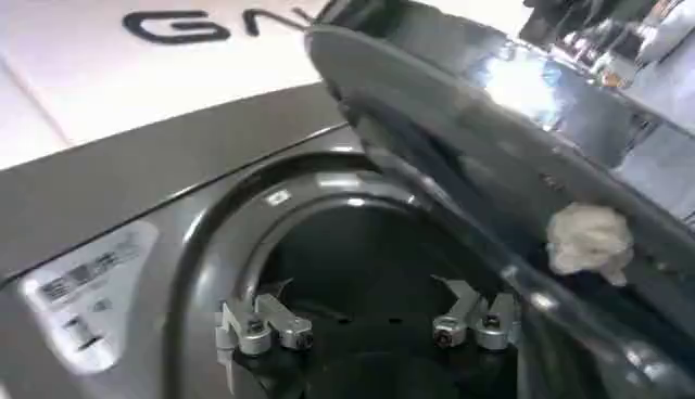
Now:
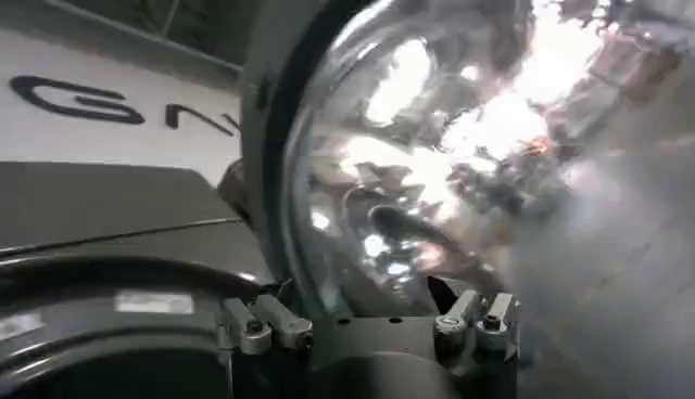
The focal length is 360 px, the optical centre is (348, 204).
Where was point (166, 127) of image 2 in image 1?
[249, 36]
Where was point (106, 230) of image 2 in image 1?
[295, 140]
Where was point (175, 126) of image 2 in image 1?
[256, 33]
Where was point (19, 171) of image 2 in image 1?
[235, 109]
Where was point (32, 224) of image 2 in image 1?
[259, 143]
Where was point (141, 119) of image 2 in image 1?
[227, 33]
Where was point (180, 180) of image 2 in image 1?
[318, 94]
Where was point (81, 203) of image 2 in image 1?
[274, 124]
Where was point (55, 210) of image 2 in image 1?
[265, 132]
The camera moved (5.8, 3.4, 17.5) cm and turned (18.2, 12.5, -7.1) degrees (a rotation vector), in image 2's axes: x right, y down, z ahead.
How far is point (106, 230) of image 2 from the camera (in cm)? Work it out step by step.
In image 1: (295, 140)
Lens distortion: small
Without the rotation = (295, 140) rotated by (-18.2, -12.5, 7.1) degrees = (213, 244)
Parallax in x = 213 − 106 = 107 px
Pixels from centre = 213 − 348 = -135 px
Depth = (focal length × move right − pixels from centre × move ahead) ÷ parallax = (360 × 5.8 − (-135) × 17.5) ÷ 107 = (2088 − (-2362.5)) ÷ 107 = 4450.5 ÷ 107 = 41.6 cm
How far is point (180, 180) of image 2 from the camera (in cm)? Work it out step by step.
In image 1: (318, 94)
Lens distortion: small
Without the rotation = (318, 94) rotated by (-18.2, -12.5, 7.1) degrees = (246, 202)
Parallax in x = 246 − 180 = 66 px
Pixels from centre = 246 − 348 = -102 px
Depth = (focal length × move right − pixels from centre × move ahead) ÷ parallax = (360 × 5.8 − (-102) × 17.5) ÷ 66 = (2088 − (-1785)) ÷ 66 = 3873 ÷ 66 = 58.7 cm
